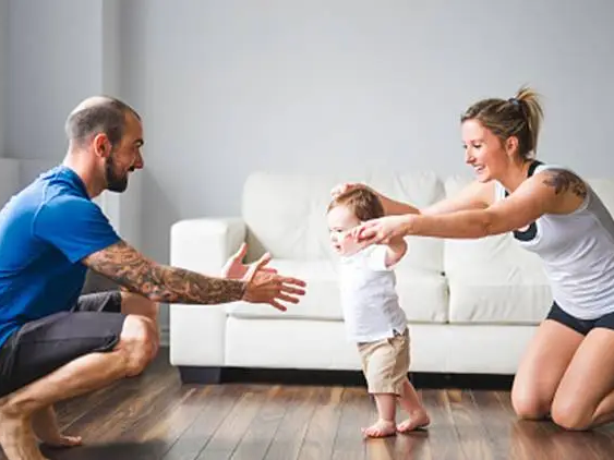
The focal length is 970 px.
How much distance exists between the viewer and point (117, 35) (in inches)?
187

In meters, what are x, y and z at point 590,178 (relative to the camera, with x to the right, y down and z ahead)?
(1.33, -0.24, 4.53)

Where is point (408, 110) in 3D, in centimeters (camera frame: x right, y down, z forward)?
(50, -58, 473)

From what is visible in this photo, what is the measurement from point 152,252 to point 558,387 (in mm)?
2335

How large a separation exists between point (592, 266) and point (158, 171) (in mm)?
2410

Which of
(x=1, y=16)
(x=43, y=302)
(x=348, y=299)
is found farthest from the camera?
(x=1, y=16)

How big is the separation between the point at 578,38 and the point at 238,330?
88.5 inches

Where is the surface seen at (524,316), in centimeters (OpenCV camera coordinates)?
(81, 32, 362)

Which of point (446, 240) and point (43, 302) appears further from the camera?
point (446, 240)

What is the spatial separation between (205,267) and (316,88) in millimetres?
1366

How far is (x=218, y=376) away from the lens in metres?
3.83

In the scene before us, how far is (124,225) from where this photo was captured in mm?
4579

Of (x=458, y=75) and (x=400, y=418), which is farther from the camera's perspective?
(x=458, y=75)

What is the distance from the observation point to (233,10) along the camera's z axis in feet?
15.6

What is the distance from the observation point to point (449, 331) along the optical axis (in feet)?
12.0

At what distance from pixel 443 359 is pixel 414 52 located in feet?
5.64

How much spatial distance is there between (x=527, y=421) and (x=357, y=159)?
1.87m

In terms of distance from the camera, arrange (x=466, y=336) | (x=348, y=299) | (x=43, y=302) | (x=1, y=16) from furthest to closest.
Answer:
(x=1, y=16)
(x=466, y=336)
(x=348, y=299)
(x=43, y=302)

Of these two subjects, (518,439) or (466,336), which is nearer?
(518,439)

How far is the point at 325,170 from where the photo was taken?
476 centimetres

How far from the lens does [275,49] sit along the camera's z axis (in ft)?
15.6

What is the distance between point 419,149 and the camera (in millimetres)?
4731

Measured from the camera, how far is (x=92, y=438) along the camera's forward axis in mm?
2913
